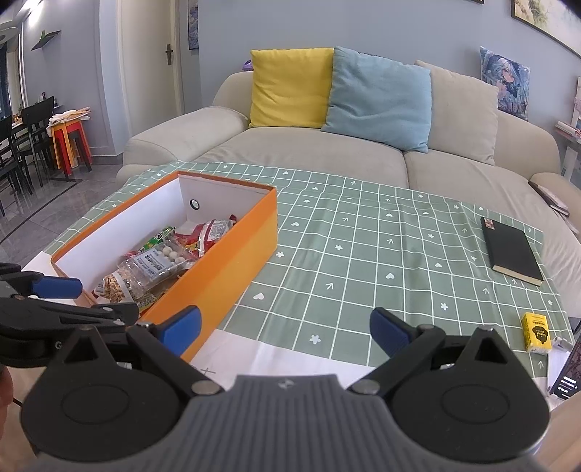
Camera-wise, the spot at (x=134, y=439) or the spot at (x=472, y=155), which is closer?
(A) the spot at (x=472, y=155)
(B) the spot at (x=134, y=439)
(B) the spot at (x=134, y=439)
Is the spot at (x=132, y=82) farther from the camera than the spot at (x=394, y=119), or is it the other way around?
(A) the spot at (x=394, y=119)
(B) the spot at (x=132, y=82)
(B) the spot at (x=132, y=82)
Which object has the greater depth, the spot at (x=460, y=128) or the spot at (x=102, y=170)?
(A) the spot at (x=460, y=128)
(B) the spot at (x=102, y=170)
(B) the spot at (x=102, y=170)
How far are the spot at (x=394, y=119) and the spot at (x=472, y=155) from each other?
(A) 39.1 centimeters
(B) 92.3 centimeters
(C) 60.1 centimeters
(A) 39.1 centimeters
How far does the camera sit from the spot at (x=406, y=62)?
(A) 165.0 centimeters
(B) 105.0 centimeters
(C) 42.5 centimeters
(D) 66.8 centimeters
(B) 105.0 centimeters
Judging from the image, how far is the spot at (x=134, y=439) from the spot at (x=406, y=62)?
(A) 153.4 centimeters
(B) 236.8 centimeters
(A) 153.4 centimeters
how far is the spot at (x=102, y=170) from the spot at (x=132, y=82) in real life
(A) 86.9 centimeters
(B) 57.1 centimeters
(A) 86.9 centimeters
